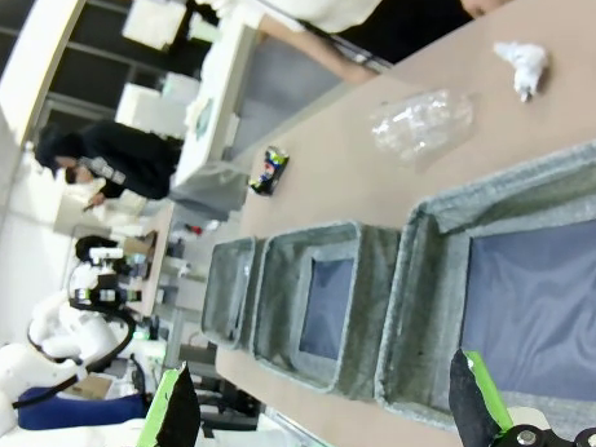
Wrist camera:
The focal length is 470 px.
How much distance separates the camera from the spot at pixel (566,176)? 33.3 cm
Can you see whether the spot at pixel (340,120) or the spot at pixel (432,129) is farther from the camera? the spot at pixel (340,120)
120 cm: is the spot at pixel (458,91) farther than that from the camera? no
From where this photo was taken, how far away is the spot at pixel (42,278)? 421.7 cm
